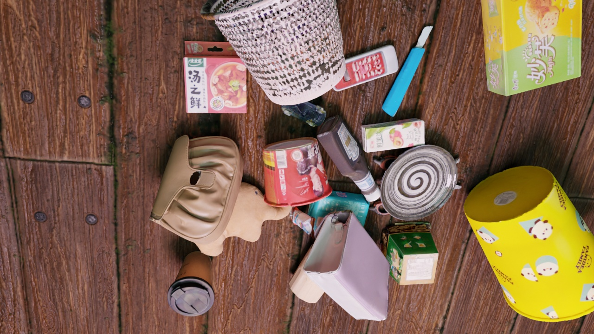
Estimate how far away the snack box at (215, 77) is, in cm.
79.3
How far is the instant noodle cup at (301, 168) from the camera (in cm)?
83.4
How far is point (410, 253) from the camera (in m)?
0.898
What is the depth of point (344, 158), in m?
0.846
